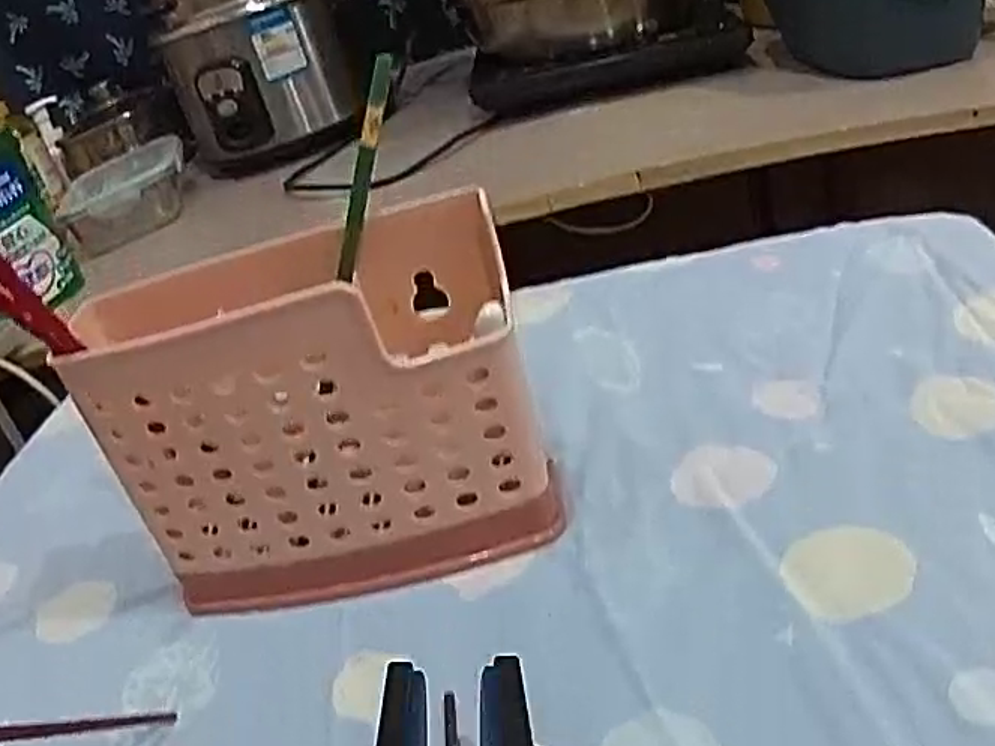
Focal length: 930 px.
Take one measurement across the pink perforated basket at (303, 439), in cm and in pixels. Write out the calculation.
Real size ≈ 15.9 cm
Opposite edges: (262, 245), (352, 593)
Size in the image = √((352 - 262)² + (593 - 245)²) = 359 px
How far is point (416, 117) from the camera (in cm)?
98.2
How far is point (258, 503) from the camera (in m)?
0.391
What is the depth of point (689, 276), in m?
0.562
